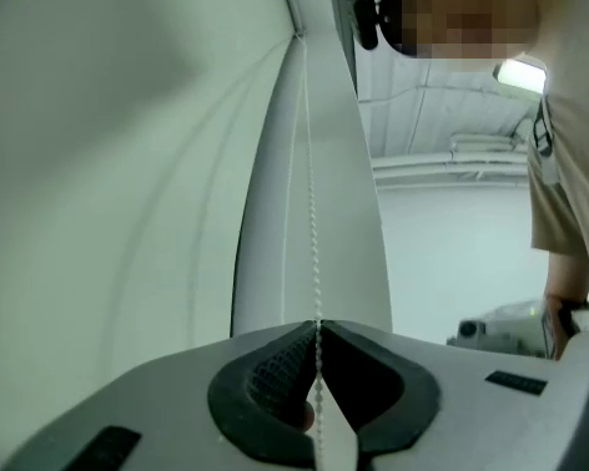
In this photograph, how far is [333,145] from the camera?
13.20 inches

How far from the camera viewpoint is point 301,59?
544 millimetres

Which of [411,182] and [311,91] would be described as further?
[411,182]

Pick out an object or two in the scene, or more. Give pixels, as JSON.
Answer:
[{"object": "chain", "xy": [313, 224]}]

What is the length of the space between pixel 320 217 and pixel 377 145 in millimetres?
1986

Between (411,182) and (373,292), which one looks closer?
(373,292)

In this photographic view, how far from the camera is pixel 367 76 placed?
3.228 feet

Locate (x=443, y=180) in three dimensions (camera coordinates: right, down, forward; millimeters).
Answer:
(1636, -618, 1667)

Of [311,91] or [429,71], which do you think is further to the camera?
[429,71]

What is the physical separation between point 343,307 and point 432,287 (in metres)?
1.818

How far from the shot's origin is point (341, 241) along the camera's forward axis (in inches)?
10.51

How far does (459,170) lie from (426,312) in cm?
144.2

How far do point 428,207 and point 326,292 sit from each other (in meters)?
2.060

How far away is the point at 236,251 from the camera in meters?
0.314

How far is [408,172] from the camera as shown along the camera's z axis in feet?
5.091

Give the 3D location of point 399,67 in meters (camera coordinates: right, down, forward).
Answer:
(0.764, -1.285, 1.001)

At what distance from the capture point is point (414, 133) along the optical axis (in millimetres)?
1564

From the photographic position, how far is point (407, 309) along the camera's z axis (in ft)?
4.965
